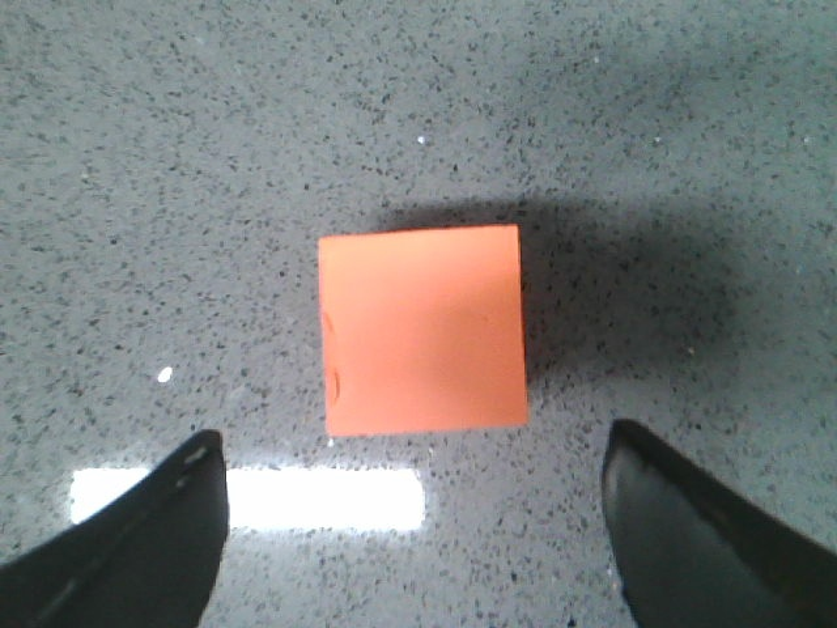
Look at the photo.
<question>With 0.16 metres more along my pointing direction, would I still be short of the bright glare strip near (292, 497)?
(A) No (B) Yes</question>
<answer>(A)</answer>
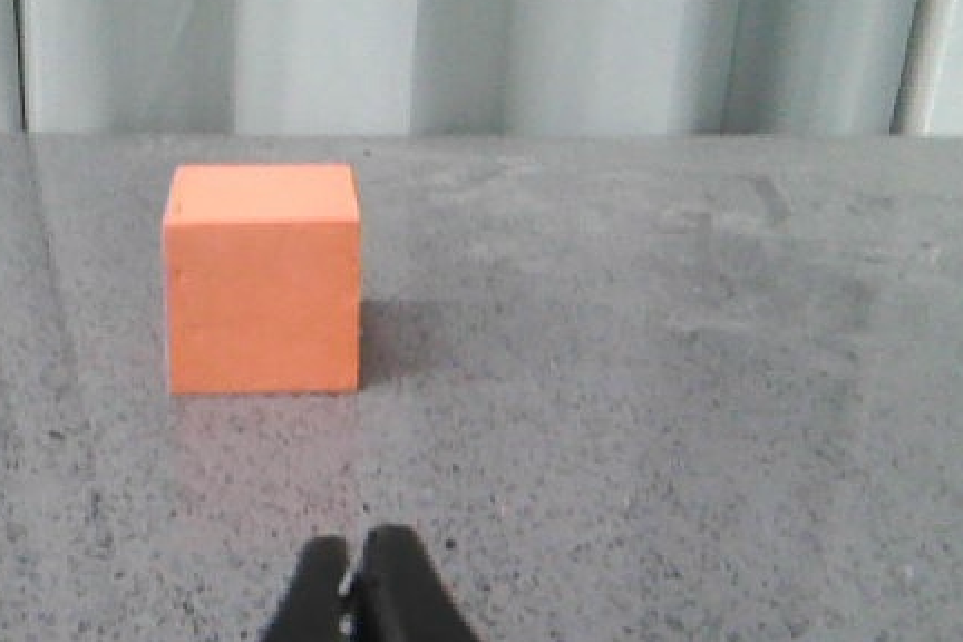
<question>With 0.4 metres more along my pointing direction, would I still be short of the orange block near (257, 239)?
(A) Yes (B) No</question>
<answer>(B)</answer>
